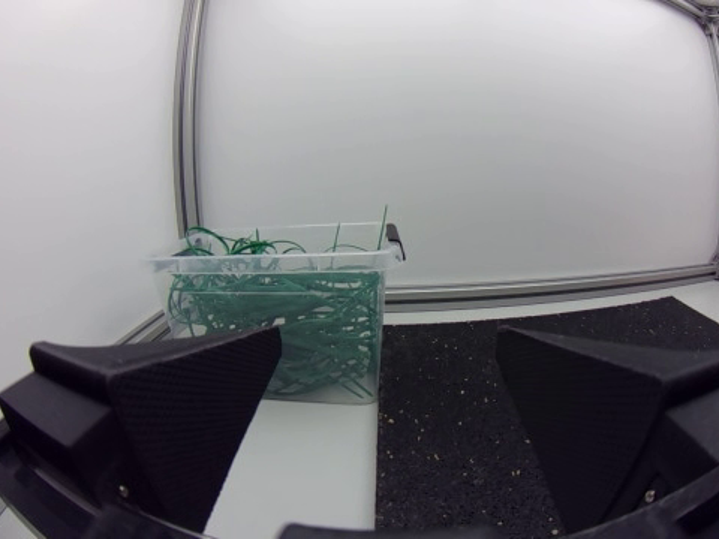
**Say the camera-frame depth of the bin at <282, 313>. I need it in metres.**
0.320 m

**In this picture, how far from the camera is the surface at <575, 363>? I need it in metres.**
0.064 m

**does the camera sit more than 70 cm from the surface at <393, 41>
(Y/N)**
N

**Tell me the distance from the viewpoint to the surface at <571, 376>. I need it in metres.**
0.066 m

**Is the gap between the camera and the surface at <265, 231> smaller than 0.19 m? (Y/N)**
N

